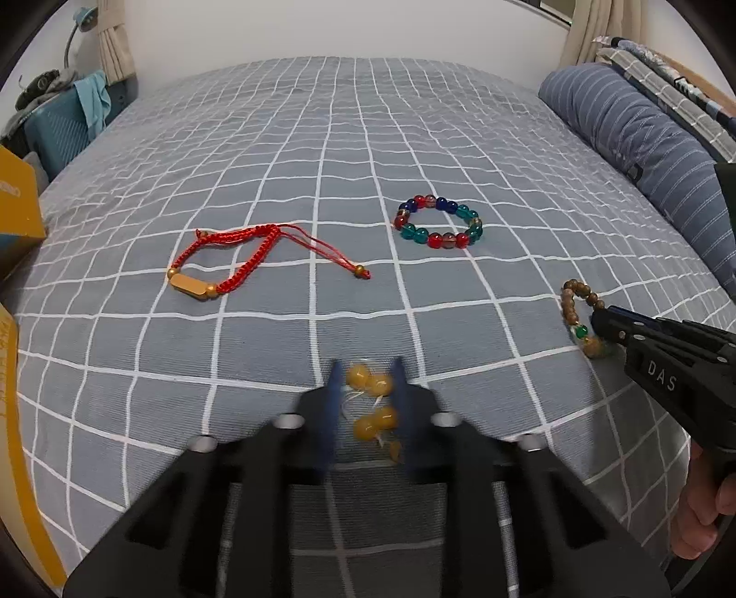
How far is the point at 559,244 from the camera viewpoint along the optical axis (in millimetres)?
193

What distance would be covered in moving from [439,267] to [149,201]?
0.932ft

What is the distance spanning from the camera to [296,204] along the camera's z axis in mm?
201

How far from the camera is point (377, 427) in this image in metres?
0.102

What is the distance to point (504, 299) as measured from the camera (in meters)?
0.150

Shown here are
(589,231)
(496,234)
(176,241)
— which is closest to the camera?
(176,241)

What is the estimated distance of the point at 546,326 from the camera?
0.137m

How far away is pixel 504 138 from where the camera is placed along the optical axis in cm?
39.8

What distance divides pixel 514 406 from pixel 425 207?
0.159 metres

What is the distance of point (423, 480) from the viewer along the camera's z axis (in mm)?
65

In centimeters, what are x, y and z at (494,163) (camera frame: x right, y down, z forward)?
(16.1, -17.2, 29.7)

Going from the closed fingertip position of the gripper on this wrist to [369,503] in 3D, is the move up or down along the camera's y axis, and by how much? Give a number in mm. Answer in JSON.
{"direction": "down", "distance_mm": 40}

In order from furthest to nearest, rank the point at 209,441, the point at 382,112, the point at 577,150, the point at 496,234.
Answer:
the point at 577,150 > the point at 382,112 > the point at 496,234 > the point at 209,441

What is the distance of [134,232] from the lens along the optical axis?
17.8 cm

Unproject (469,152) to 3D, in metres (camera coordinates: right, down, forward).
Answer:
(0.136, -0.193, 0.312)

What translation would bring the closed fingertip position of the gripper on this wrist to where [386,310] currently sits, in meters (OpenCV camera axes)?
(0.011, -0.030, 0.013)

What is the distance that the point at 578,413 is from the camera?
0.105 m

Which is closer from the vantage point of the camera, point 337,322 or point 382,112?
point 337,322

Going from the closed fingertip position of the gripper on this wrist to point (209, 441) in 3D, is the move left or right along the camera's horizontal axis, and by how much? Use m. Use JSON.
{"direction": "left", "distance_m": 0.043}

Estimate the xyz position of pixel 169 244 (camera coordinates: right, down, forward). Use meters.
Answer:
(-0.141, -0.041, 0.165)

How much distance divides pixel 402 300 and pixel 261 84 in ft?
2.383

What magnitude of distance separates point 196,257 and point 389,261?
0.406 ft

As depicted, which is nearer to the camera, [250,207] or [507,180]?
[250,207]

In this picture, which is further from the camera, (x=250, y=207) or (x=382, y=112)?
(x=382, y=112)

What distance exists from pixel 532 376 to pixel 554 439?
34 millimetres

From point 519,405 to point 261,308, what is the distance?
135 millimetres

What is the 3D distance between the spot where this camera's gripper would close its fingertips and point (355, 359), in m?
0.011
